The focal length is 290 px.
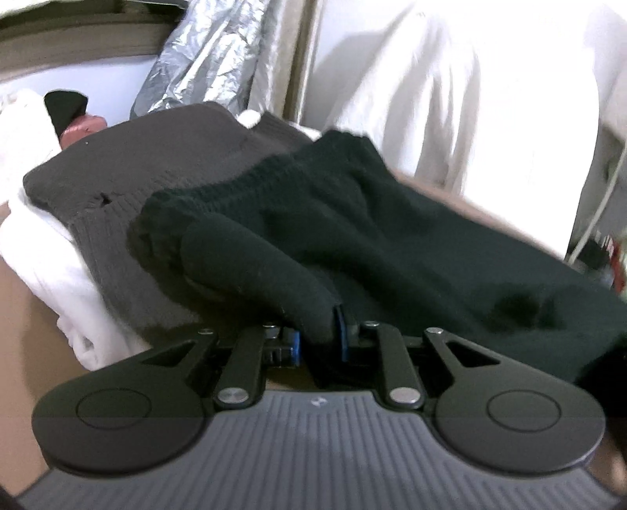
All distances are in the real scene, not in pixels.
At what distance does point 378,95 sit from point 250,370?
0.894 meters

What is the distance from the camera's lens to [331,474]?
0.042 metres

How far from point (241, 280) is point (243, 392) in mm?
73

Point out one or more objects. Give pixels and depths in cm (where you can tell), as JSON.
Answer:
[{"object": "grey knit sweater", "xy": [156, 165]}, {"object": "white cloth", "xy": [47, 250]}, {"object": "dark green knit garment", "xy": [391, 235]}, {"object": "brown table", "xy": [24, 352]}, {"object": "cord", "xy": [595, 219]}, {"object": "crinkled silver sheet", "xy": [195, 58], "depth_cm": 78.8}]

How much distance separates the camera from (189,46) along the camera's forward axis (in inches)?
29.53

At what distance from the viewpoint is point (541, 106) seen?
56.7 cm

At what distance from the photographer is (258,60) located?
0.921m

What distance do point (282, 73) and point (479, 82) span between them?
71.7 centimetres

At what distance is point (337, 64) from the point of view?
3.589 ft

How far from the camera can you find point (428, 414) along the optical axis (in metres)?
0.058

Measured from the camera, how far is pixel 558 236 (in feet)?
2.254

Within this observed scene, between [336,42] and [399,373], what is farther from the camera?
[336,42]

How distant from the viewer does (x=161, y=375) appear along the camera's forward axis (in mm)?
66

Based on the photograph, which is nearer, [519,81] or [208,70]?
[519,81]

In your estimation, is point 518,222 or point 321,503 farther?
point 518,222

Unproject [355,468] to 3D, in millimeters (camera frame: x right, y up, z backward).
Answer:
(7, -38, -43)

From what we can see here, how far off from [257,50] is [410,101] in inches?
24.79

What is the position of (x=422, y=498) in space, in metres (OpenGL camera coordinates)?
(0.017, -0.040, -0.034)
